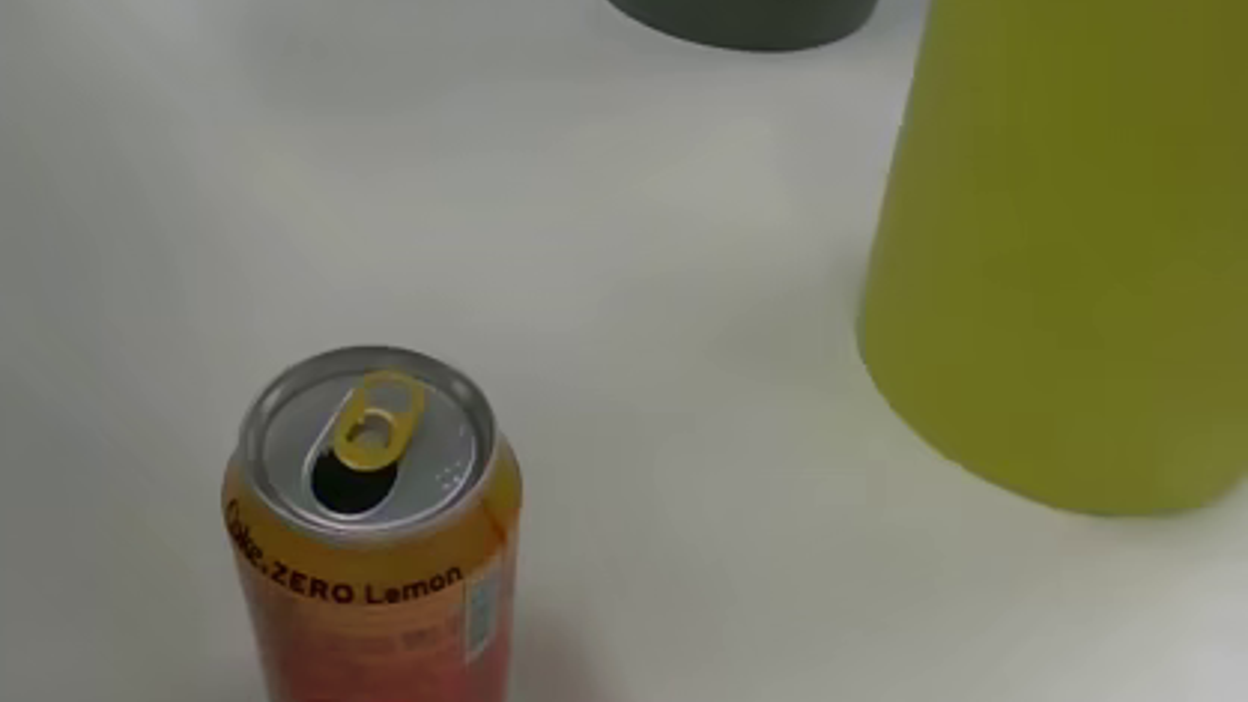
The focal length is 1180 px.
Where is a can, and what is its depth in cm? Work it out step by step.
Position in the image: (374, 539)
Edge pixels: (240, 576), (512, 576)
Size in pixels = 512 - 240 = 272 px
True size ~ 5.9 cm
Distance from the camera = focal length * true size / size in pixels = 1180 * 5.9 / 272 = 25.6 cm
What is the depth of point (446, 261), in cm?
47.7
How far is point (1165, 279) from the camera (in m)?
0.331
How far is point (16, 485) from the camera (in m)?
0.386
